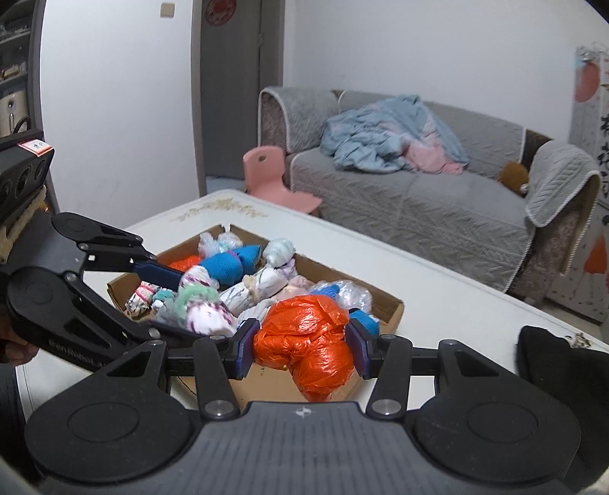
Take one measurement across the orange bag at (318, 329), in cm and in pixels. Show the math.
Actual size ~ 3.8 cm
Opposite edges: (289, 370), (337, 305)
Apparent size = sqrt((337 - 289)**2 + (370 - 305)**2) = 81 px
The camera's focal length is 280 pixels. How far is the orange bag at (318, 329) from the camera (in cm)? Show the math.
Distance = focal length * actual size / apparent size = 280 * 3.8 / 81 = 13.1 cm
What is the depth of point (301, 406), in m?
0.054
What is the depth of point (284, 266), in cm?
37.2
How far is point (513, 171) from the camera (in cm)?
108.2
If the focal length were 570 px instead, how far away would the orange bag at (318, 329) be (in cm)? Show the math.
Distance = focal length * actual size / apparent size = 570 * 3.8 / 81 = 26.7 cm
